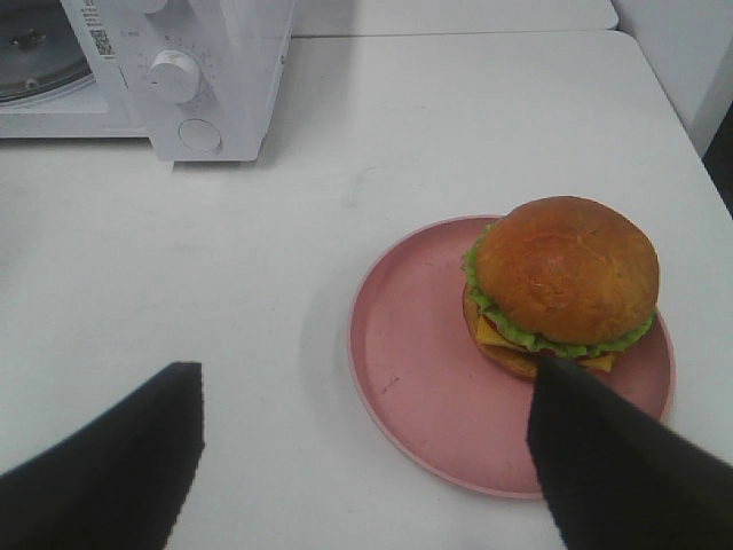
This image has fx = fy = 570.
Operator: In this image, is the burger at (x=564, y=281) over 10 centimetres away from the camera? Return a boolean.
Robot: true
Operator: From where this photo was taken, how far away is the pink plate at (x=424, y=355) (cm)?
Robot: 39.5 centimetres
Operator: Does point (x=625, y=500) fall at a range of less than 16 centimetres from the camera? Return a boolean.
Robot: true
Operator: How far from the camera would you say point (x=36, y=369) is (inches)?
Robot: 16.1 inches
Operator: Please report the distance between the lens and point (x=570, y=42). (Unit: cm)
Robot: 67.3 centimetres
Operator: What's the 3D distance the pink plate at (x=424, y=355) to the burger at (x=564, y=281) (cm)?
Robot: 11.5 centimetres
